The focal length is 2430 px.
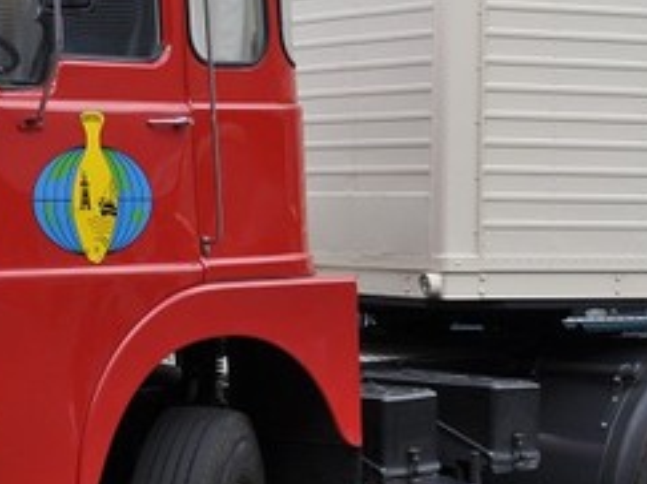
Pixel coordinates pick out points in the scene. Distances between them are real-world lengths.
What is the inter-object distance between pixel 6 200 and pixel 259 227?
122 cm

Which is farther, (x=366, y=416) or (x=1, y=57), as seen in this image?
(x=366, y=416)

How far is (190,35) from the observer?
7778 mm

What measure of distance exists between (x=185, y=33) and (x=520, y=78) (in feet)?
6.21

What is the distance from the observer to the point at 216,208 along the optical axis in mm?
7814

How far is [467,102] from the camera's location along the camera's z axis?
29.9 ft

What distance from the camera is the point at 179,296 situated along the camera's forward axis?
7.57 m

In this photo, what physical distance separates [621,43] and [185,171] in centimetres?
248

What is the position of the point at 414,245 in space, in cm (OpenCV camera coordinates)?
(34, 2, 923)

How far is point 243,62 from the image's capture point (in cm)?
800

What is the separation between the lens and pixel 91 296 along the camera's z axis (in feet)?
23.8

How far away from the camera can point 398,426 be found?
8.63 metres

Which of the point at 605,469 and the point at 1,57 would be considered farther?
the point at 605,469

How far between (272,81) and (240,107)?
8.2 inches

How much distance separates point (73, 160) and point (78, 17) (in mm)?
454

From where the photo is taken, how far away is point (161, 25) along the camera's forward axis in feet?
25.2

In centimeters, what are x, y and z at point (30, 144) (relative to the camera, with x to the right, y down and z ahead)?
(-86, -29, 711)

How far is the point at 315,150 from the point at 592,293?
1.24 meters

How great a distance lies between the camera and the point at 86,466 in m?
7.17

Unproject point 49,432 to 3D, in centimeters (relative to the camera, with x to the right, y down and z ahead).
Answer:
(-80, 56, 707)
